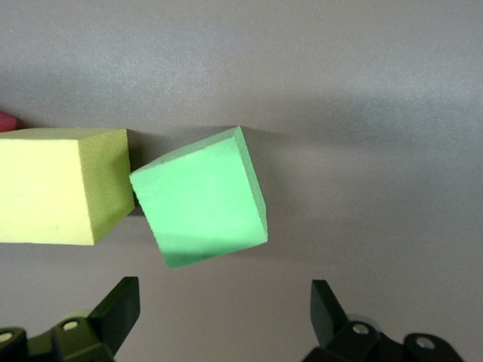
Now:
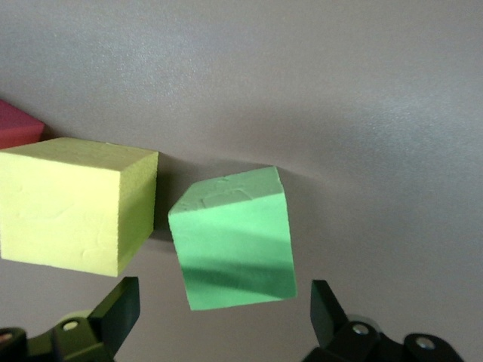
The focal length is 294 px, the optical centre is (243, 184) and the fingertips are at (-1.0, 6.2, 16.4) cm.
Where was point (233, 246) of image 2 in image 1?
[194, 197]
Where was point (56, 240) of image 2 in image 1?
[31, 217]
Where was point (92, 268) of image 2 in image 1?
[69, 240]
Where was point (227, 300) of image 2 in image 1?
[200, 254]
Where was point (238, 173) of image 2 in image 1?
[205, 138]
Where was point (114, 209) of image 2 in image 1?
[78, 177]
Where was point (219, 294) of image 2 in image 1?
[191, 249]
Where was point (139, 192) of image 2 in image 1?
[108, 165]
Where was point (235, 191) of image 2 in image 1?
[195, 147]
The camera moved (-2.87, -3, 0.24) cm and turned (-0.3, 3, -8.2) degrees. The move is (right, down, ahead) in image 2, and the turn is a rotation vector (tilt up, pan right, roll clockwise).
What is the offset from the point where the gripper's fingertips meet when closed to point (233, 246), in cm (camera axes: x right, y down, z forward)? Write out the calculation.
In image 1: (194, 197)
Lens distortion: small
With the camera's turn undone = (194, 197) rotated by (0.3, -3, 8.2) degrees = (177, 187)
Shift in y = 187 - 246 = -59 px
Pixels from centre = 187 - 184 = 3 px
Depth = (focal length × move down - pixels from centre × move ahead) / shift = (294 × (-3) - 3 × 0.24) / (-59) = (-882 - 0.72) / (-59) = -882.72 / (-59) = 15.0 cm
Right of the camera = (x - centre x) × depth / focal length = (233 - 243) × 15.0 / 294 = -0.5 cm
Down from the camera = (y - centre y) × depth / focal length = (246 - 184) × 15.0 / 294 = 3.2 cm
From the fingertips = (right, down, depth) - fingertips = (-0.5, 3.2, 15.0) - (-1.0, 6.2, 16.4) = (0.5, -3.0, -1.4) cm
Would closing now pinch that exact spot? no
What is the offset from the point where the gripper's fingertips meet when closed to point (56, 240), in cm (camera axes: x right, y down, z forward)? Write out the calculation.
In image 1: (31, 217)
Lens distortion: small
With the camera's turn undone = (31, 217) rotated by (0.3, -3, 8.2) degrees = (4, 184)
Shift in y = 184 - 240 = -56 px
Pixels from centre = 184 - 184 = 0 px
Depth = (focal length × move down - pixels from centre × move ahead) / shift = (294 × (-3) - 0 × 0.24) / (-56) = (-882 - 0) / (-56) = -882 / (-56) = 15.8 cm
Right of the camera ≈ -10.2 cm
Down from the camera ≈ 3.1 cm
From the fingertips = (right, down, depth) - fingertips = (-10.2, 3.1, 15.8) - (-1.0, 6.2, 16.4) = (-9.2, -3.1, -0.6) cm
Would closing now pinch that exact spot? no
